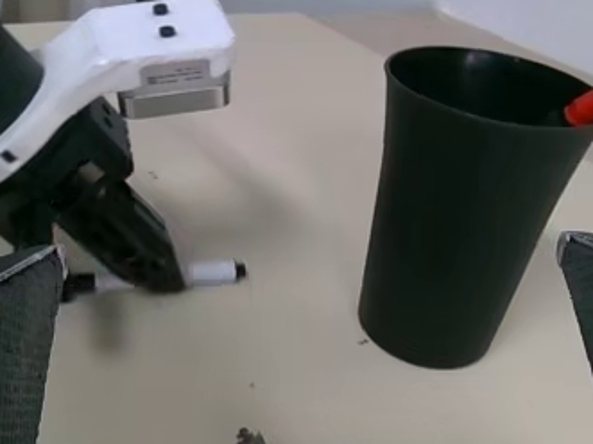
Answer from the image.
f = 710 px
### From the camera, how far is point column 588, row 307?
about 10 centimeters

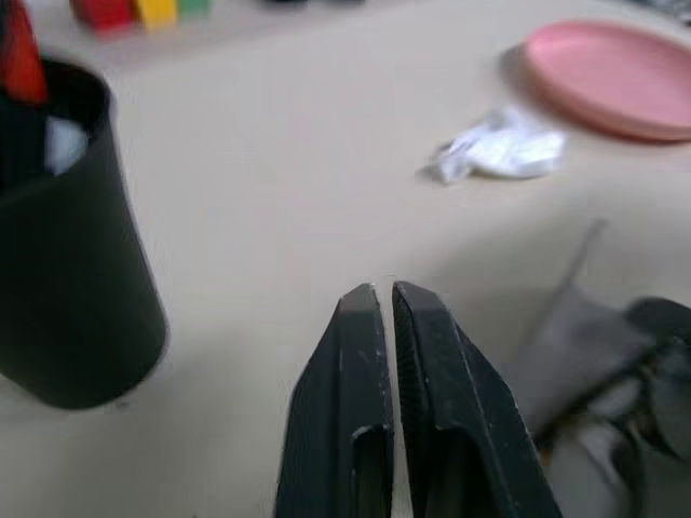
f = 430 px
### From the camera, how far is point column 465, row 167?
about 29 centimeters

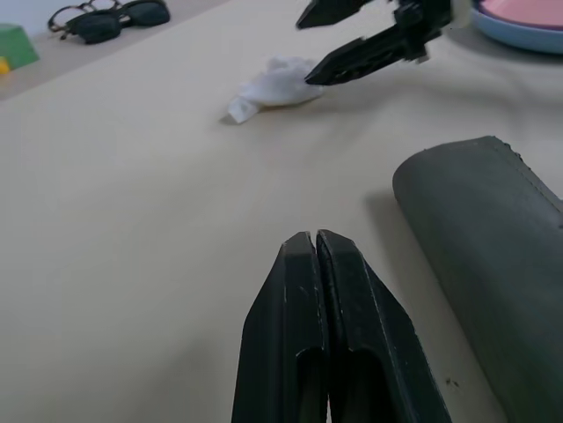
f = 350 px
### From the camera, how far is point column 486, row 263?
about 13 centimeters

